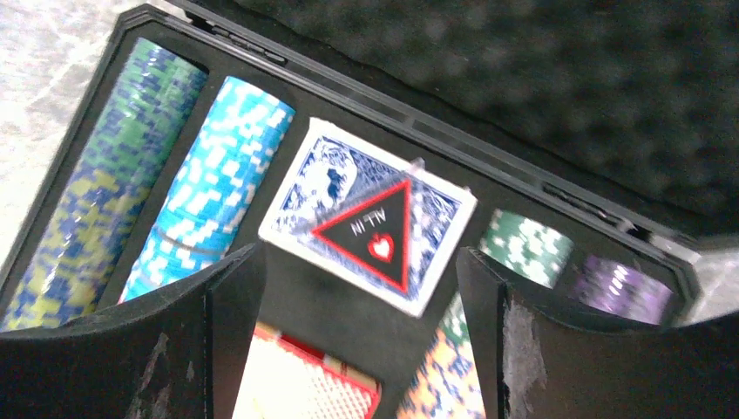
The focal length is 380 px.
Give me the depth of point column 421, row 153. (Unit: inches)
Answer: About 7.6 inches
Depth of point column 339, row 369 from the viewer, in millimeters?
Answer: About 187 millimeters
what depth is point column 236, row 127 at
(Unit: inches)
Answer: About 7.1 inches
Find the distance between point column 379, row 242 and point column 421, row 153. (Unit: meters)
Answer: About 0.051 meters
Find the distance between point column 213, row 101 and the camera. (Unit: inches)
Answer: About 7.8 inches
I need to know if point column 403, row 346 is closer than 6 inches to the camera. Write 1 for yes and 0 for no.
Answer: 0
